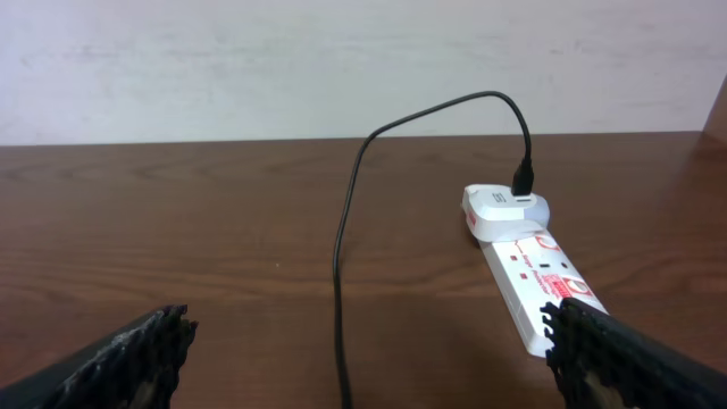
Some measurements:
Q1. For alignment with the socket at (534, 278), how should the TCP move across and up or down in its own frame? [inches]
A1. Right by 5.3 inches / down by 4.0 inches.

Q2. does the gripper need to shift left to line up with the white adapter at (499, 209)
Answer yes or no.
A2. No.

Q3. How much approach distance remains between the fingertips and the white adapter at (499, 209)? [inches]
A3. Roughly 8.5 inches.

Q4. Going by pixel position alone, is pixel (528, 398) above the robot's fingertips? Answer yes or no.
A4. No.

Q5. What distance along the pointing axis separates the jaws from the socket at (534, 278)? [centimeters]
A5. Roughly 16.6 centimeters.

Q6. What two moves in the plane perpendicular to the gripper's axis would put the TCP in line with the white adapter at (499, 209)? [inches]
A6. Right by 4.7 inches / down by 2.6 inches.

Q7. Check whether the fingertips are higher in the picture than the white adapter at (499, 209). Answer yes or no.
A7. No.

